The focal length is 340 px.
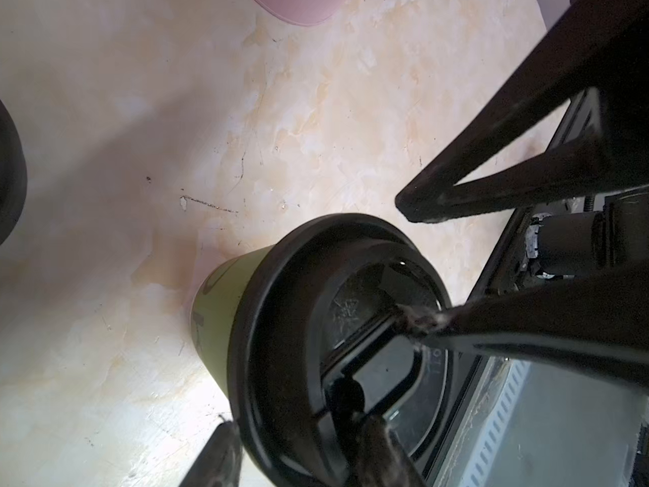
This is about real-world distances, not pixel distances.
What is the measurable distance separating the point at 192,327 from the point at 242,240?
56 mm

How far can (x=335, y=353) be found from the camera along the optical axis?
0.09 meters

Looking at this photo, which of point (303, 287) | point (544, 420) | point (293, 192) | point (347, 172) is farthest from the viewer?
point (544, 420)

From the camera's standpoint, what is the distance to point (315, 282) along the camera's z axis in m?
0.09

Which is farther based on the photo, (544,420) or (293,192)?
(544,420)

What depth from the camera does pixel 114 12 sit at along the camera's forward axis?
169mm

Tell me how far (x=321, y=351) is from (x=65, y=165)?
5.97 inches

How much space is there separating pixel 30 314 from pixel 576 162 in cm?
22.5

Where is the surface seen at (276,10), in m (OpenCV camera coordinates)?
(-0.033, -0.144, 0.225)

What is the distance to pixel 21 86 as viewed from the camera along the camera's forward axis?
14.4 cm

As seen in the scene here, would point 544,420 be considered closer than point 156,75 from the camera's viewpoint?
No

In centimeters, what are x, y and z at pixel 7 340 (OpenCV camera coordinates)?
(-14.0, 4.0, 13.7)

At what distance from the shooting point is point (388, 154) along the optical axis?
0.29 meters

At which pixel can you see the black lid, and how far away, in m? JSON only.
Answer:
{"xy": [280, 296], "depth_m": 0.095}

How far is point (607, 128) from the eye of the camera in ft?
0.34

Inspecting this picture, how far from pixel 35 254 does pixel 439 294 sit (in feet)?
0.57

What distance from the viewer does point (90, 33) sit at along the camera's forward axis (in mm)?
162

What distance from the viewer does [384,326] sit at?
0.335 feet
